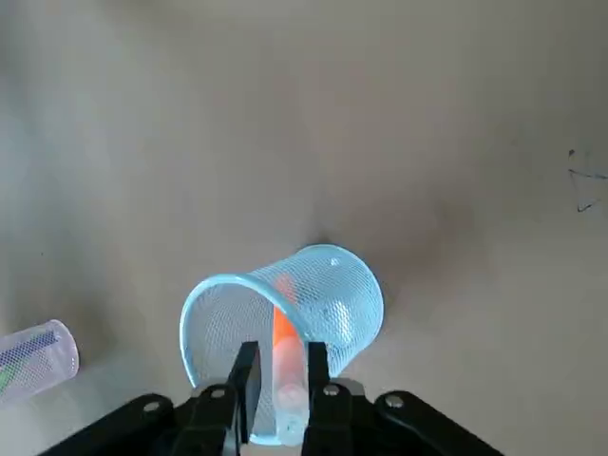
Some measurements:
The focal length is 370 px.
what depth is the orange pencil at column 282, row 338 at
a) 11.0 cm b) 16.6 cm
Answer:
b)
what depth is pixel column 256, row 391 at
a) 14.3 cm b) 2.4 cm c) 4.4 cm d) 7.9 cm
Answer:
a)
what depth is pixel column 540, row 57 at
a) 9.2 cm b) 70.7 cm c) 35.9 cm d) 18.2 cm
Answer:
d)
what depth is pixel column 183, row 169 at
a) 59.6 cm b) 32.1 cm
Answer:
b)
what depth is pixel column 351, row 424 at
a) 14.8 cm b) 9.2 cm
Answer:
b)
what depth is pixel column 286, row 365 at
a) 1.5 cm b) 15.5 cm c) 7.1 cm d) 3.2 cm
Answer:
b)
